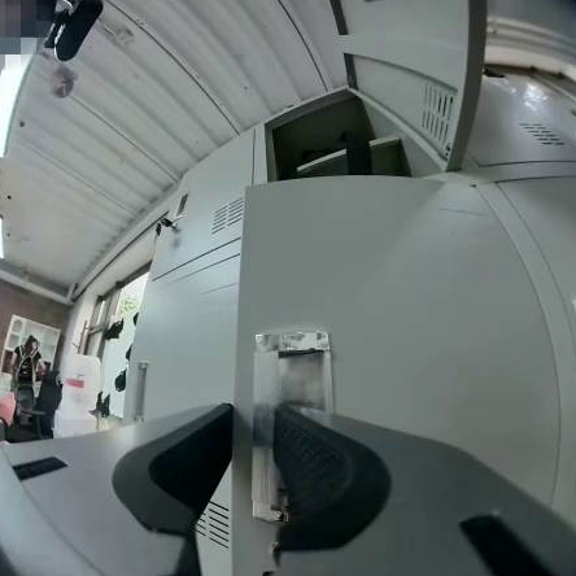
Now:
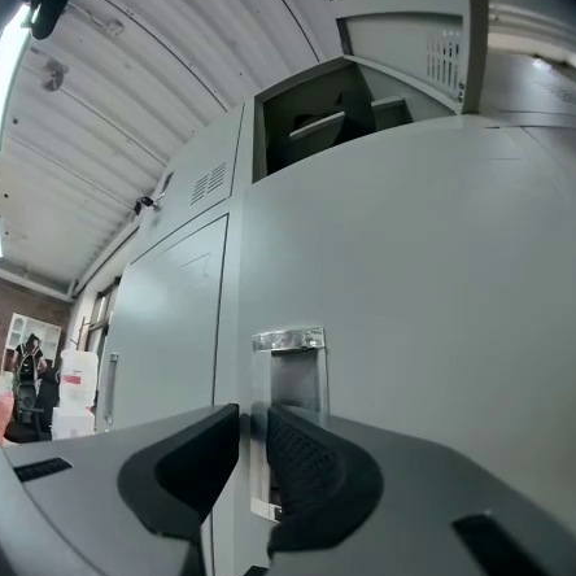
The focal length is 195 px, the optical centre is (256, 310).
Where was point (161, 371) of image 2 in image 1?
[196, 378]
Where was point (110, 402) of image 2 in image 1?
[141, 406]
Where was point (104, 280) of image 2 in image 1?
[105, 284]
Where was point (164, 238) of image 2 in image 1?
[187, 261]
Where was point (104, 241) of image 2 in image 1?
[106, 246]
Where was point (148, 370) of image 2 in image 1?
[182, 377]
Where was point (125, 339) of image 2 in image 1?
[153, 350]
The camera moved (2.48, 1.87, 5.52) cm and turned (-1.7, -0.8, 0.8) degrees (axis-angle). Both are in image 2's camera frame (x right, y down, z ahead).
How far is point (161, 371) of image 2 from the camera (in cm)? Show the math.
Same point in image 1: (196, 378)
Lens distortion: too large to triangulate
Depth ~ 18.4 cm
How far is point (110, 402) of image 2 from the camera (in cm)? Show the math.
Same point in image 1: (141, 406)
Lens distortion: too large to triangulate
Depth ~ 23.4 cm
